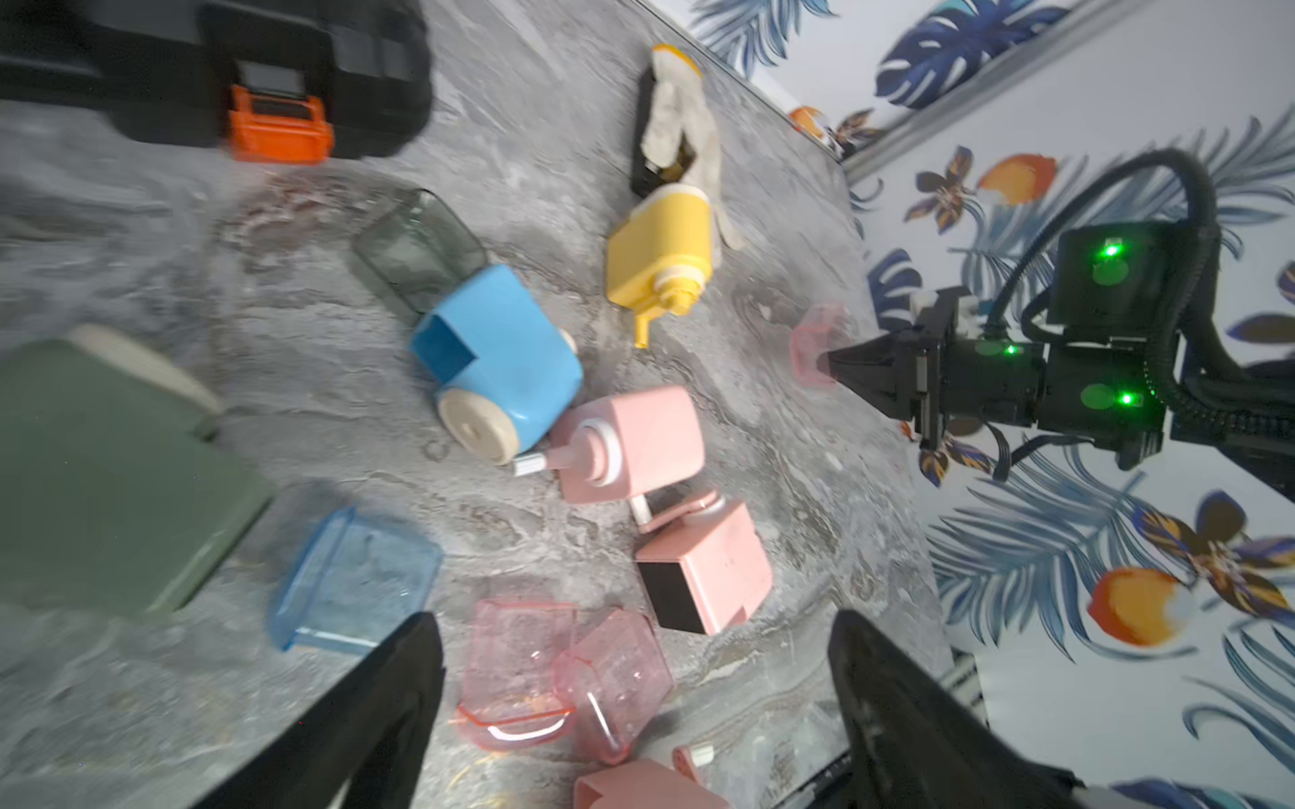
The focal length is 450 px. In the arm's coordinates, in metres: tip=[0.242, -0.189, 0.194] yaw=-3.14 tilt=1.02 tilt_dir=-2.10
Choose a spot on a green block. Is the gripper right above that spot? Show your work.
Green block: pixel (106, 475)
Spot straight below the gripper: (423, 599)
Gap right in the picture ≈ -0.106 m
Gap up in the picture ≈ 0.038 m
Picture right, in the arm's axes = (cos(yaw), sin(yaw)) = (cos(-3.14), sin(-3.14)) = (-1.000, -0.002)
Picture up, in the arm's axes = (-sin(yaw), cos(yaw)) = (0.002, -1.000)
Move = gap right × picture right + gap up × picture up = -0.106 × (-1.000, -0.002) + 0.038 × (0.002, -1.000) = (0.106, -0.038) m
Target = tip + move = (0.242, -0.189) + (0.106, -0.038) = (0.348, -0.227) m
Distance to move = √(0.106² + (-0.038)²) = 0.113 m
Lined up (within 0.02 m)? 0.113 ≥ 0.02, so no
